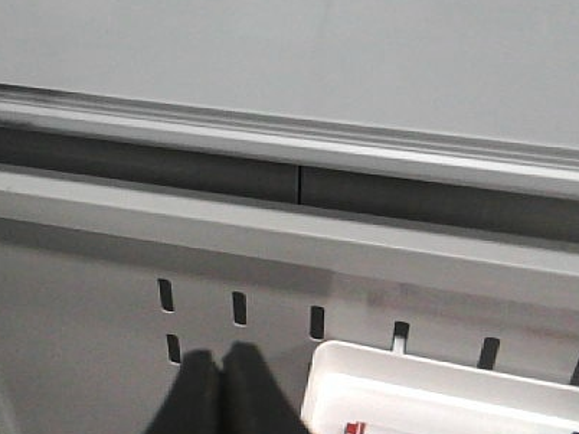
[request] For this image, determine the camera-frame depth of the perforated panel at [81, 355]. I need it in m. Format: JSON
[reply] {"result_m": 0.411}
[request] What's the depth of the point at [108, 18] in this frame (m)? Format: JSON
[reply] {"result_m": 0.262}
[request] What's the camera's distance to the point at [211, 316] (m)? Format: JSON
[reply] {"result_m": 0.364}
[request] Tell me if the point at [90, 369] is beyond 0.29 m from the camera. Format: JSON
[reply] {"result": true}
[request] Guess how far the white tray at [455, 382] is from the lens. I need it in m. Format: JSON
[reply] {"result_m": 0.345}
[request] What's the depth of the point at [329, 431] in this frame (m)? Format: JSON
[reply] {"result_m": 0.332}
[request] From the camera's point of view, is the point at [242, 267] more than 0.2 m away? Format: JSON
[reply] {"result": true}
